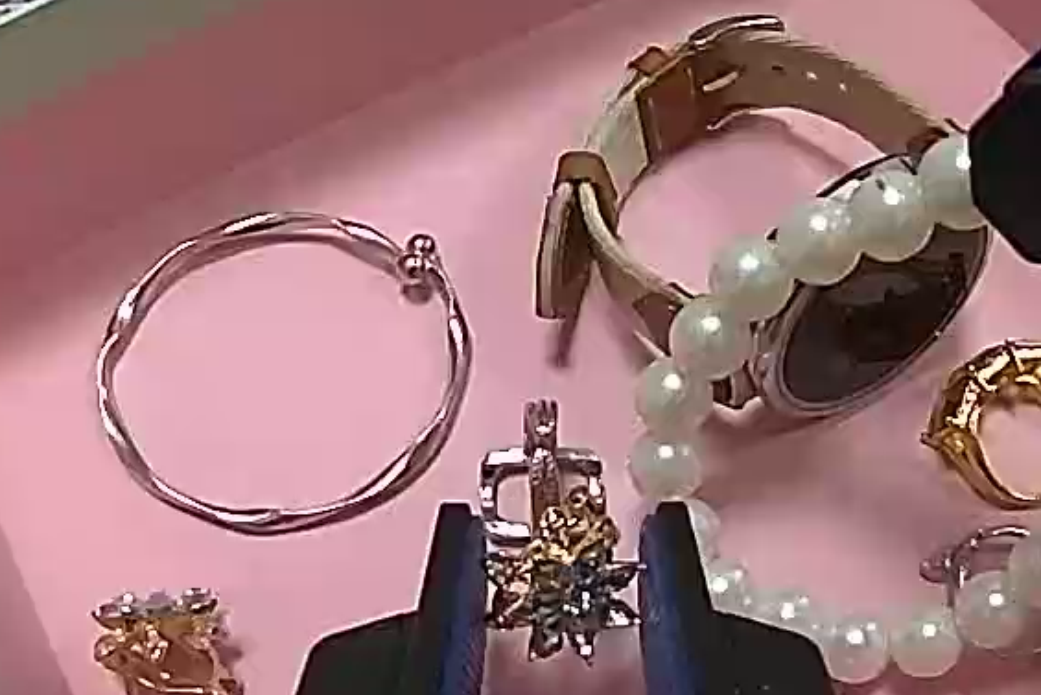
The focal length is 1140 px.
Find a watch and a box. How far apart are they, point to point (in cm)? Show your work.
Watch: at (881, 290), depth ≈ 14.3 cm
Box: at (389, 48), depth ≈ 17.6 cm
Difference in the image plane ≈ 7.8 cm
Depth difference = 17.6 − 14.3 = 3.3 cm
Straight-line distance = √(difference in the image plane² + depth difference²) = √(7.8² + 3.3²) = 8.5 cm
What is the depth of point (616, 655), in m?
0.140
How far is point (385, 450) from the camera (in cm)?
15.4
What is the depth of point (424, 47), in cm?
18.0
